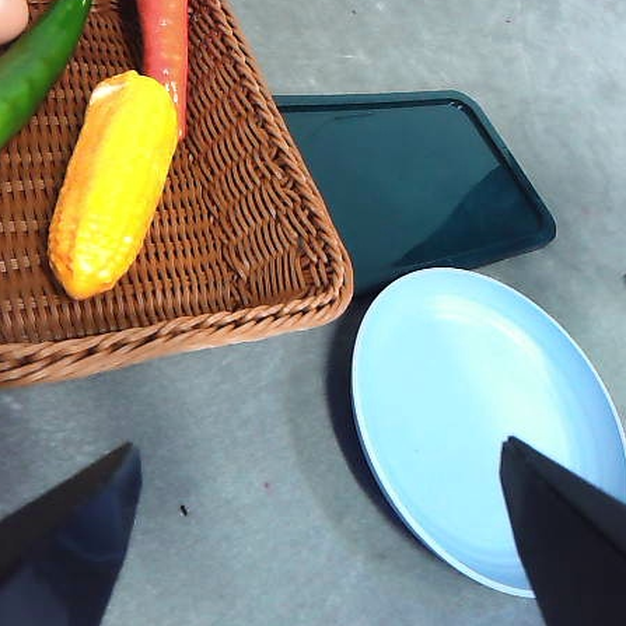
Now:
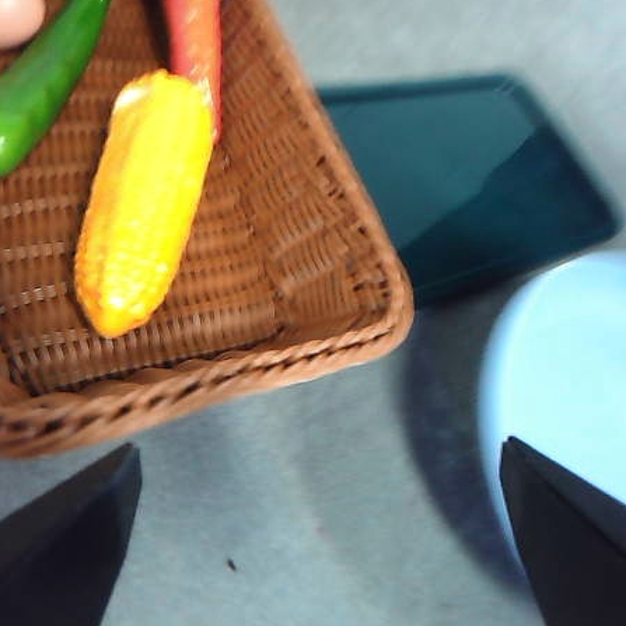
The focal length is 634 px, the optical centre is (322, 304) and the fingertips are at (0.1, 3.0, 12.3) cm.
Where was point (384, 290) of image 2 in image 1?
[328, 269]
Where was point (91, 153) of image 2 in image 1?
[67, 144]
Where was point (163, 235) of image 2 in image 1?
[130, 210]
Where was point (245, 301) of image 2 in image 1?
[204, 281]
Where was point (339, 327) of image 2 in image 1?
[287, 299]
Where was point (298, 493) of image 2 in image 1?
[247, 452]
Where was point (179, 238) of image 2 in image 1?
[145, 216]
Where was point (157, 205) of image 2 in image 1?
[125, 184]
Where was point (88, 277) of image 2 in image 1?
[61, 244]
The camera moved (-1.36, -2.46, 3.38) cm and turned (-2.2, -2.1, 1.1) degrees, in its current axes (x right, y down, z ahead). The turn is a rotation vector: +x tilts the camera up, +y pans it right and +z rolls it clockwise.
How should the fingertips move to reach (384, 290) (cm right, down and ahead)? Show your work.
Match in image 1: (328, 269)
Lens distortion: small
Corrected for the turn = (328, 269) rotated by (2.2, 2.1, -1.1) degrees = (350, 244)
Disparity in y = 244 - 290 = -46 px
Pixels from centre = 244 - 304 = -60 px
Depth = (focal length * move down - pixels from centre * move ahead) / disparity = (634 * (-2.46) - (-60) * 3.38) / (-46) = (-1559.64 - (-202.8)) / (-46) = -1356.84 / (-46) = 29.5 cm
Right of the camera = (x - centre x) * depth / focal length = (384 - 322) * 29.5 / 634 = 2.9 cm
Down from the camera = (y - centre y) * depth / focal length = (290 - 304) * 29.5 / 634 = -0.7 cm
Offset = (right, down, depth) - fingertips = (2.9, -0.7, 29.5) - (0.1, 3.0, 12.3) = (2.8, -3.7, 17.2) cm
Between the fingers? no
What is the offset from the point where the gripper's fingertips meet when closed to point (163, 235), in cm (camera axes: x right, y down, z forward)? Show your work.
Match in image 1: (130, 210)
Lens distortion: small
Corrected for the turn = (130, 210) rotated by (2.2, 2.1, -1.1) degrees = (152, 190)
Disparity in y = 190 - 235 = -45 px
Pixels from centre = 190 - 304 = -114 px
Depth = (focal length * move down - pixels from centre * move ahead) / disparity = (634 * (-2.46) - (-114) * 3.38) / (-45) = (-1559.64 - (-385.32)) / (-45) = -1174.32 / (-45) = 26.1 cm
Right of the camera = (x - centre x) * depth / focal length = (163 - 322) * 26.1 / 634 = -6.5 cm
Down from the camera = (y - centre y) * depth / focal length = (235 - 304) * 26.1 / 634 = -2.8 cm
Offset = (right, down, depth) - fingertips = (-6.5, -2.8, 26.1) - (0.1, 3.0, 12.3) = (-6.6, -5.8, 13.8) cm
Between the fingers? no
